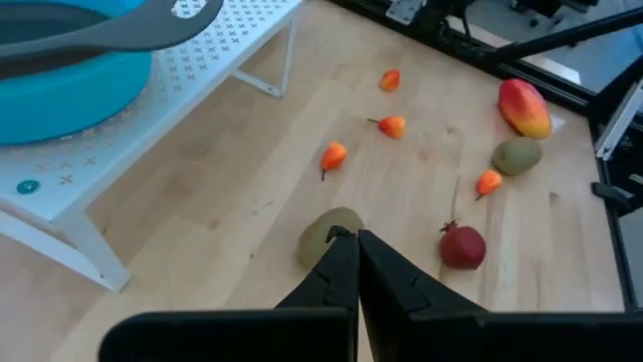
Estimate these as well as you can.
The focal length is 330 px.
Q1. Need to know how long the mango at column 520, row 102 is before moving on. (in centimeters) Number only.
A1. 12.1

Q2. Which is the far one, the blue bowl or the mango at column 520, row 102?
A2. mango

